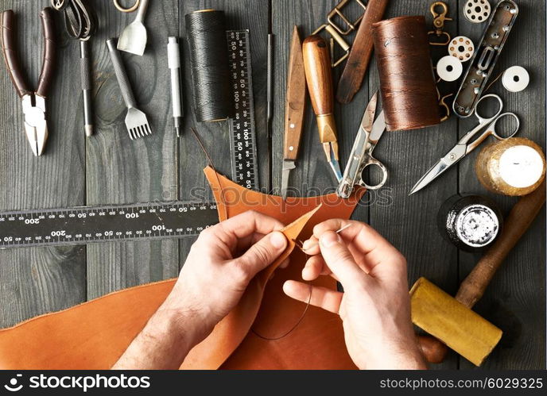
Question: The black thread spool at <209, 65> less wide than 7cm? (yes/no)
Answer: yes

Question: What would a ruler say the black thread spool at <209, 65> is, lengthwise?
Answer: 10.8cm

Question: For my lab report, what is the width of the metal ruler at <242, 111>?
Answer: 1.9cm

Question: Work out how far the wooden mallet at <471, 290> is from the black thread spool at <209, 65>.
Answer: 33.4cm

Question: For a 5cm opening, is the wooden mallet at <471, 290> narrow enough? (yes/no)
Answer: no

